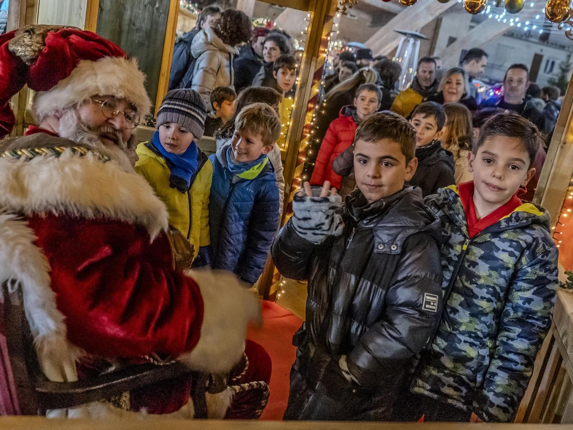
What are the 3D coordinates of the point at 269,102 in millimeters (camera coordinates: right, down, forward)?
(-119, -781, 3469)

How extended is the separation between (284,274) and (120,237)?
76 cm

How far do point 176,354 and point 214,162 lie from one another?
1614mm

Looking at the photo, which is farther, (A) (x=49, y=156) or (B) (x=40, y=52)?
(B) (x=40, y=52)

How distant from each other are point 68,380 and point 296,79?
3081mm

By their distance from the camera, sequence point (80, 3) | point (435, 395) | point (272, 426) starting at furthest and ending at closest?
point (80, 3) > point (435, 395) > point (272, 426)

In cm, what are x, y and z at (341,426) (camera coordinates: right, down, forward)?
(11, 43, 102)

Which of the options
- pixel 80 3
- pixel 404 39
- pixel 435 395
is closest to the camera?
pixel 435 395

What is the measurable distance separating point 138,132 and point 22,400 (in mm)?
2573

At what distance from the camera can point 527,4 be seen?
4.14m

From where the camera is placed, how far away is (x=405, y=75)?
6872 mm

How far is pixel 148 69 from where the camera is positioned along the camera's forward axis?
354cm

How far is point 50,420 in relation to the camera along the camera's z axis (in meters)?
0.93

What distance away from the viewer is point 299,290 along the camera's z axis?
435cm

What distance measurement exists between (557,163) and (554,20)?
34.8 inches

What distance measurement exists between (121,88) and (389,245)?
3.12 ft

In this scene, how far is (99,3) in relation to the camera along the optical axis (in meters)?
3.20

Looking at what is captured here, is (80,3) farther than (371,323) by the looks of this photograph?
Yes

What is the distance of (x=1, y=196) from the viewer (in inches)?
42.3

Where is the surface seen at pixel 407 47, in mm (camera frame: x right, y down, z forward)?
(1736, -2402, 7066)

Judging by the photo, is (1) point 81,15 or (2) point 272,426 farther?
(1) point 81,15

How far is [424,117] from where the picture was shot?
10.9 ft

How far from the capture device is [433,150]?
3270 mm
